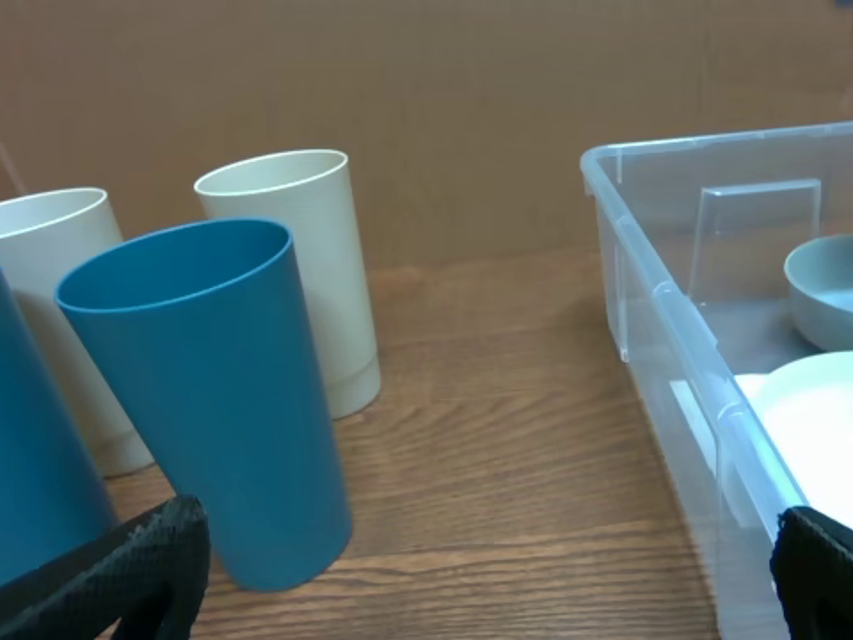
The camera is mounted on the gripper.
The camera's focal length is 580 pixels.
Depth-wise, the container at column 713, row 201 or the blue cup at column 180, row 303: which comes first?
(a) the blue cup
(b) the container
(a) the blue cup
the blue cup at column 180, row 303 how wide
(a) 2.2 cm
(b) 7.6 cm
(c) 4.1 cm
(b) 7.6 cm
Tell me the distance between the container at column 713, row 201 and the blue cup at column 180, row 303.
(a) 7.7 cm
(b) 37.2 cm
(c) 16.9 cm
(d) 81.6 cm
(b) 37.2 cm
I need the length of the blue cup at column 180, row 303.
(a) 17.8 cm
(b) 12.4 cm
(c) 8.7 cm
(a) 17.8 cm
